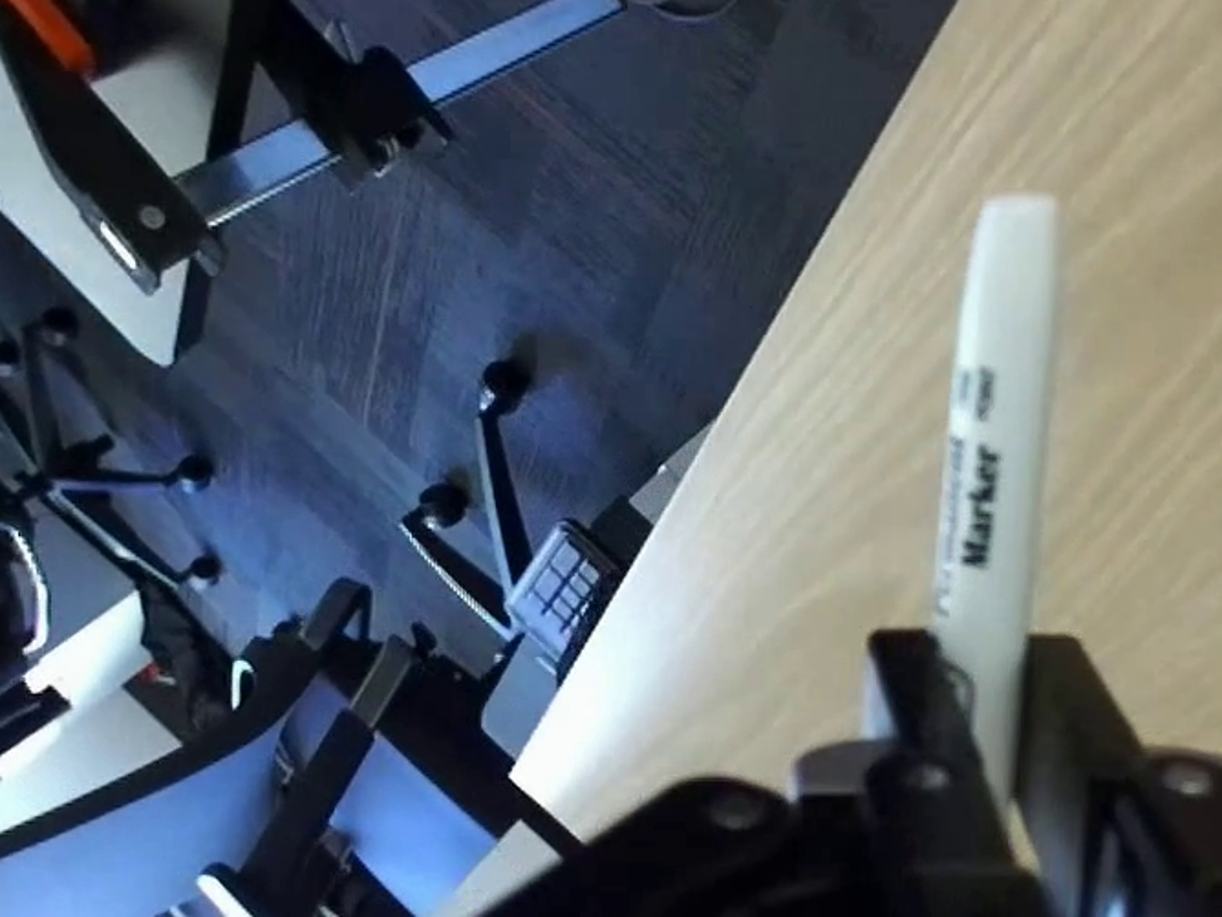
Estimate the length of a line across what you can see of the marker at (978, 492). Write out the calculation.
True size ≈ 1.2 cm
Endpoints: (943, 489), (1041, 498)
Apparent size = √((1041 − 943)² + (498 − 489)²) = 98 px
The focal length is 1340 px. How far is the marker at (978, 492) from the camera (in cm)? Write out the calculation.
Distance = focal length × true size / apparent size = 1340 × 1.2 / 98 = 16.4 cm
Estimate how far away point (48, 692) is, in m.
2.980
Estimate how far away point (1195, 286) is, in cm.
37.4
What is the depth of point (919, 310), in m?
0.437
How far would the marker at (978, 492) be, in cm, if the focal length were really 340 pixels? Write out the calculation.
Distance = focal length × true size / apparent size = 340 × 1.2 / 98 = 4.2 cm
